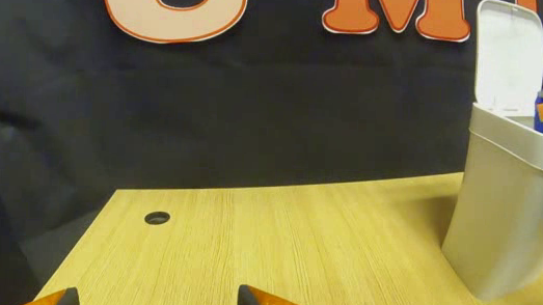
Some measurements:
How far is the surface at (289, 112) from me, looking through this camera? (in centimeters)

Approximately 70.5 centimeters.

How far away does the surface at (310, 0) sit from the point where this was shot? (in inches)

Approximately 23.9 inches.

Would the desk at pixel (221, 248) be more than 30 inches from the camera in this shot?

No.

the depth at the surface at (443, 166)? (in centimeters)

Approximately 82.7 centimeters.

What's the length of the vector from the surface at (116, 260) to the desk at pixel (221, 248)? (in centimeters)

Approximately 18.8 centimeters.

